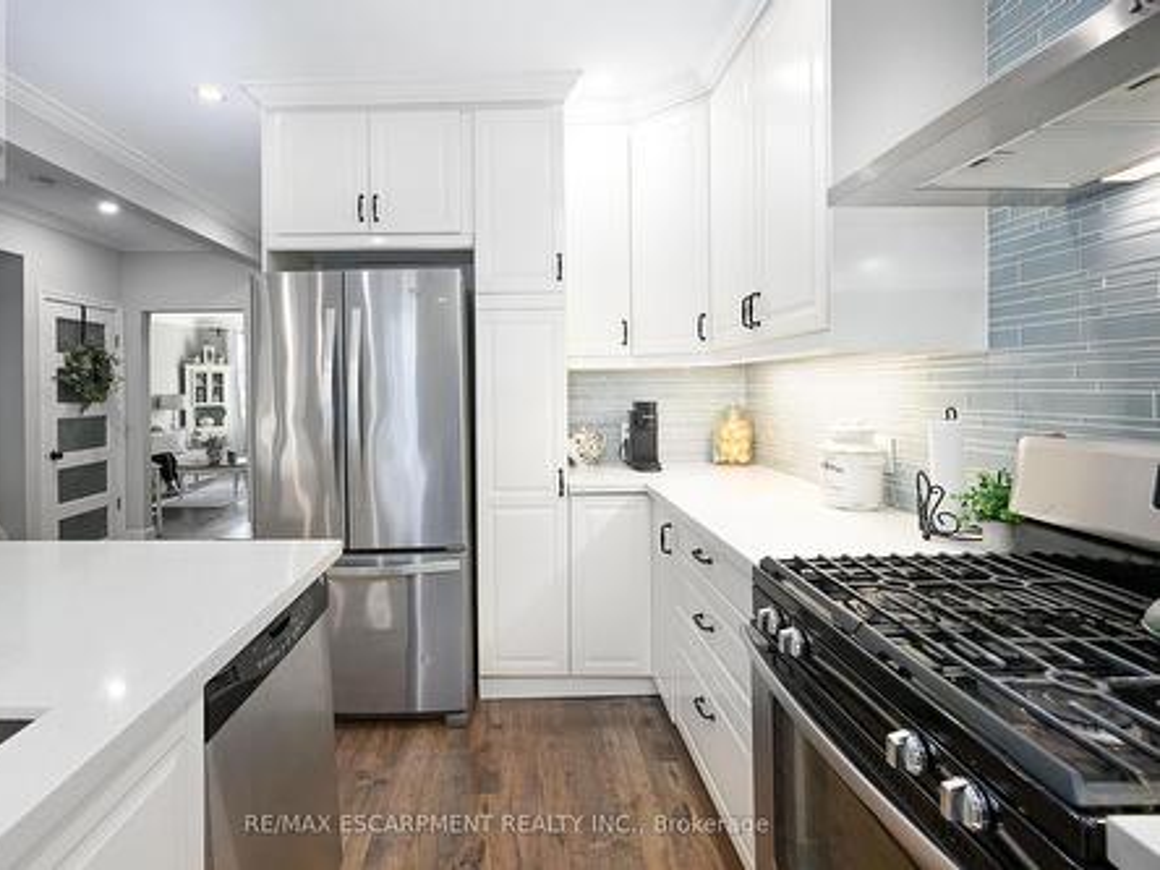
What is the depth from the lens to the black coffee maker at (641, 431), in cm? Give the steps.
Edges: (638, 401), (641, 471)
Actual size parallel to the image plane: about 32.1 cm
Size in the image = sqrt((641 - 638)^2 + (471 - 401)^2) = 70 px
Focal length: about 710 px
Distance = focal length * actual size / size in the image = 710 * 32.1 / 70 = 325.6 cm
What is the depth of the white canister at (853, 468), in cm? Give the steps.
Edges: (853, 425), (853, 511)
Actual size parallel to the image plane: about 26.2 cm
Size in the image = 511 - 425 = 86 px
Distance = focal length * actual size / size in the image = 710 * 26.2 / 86 = 216.3 cm
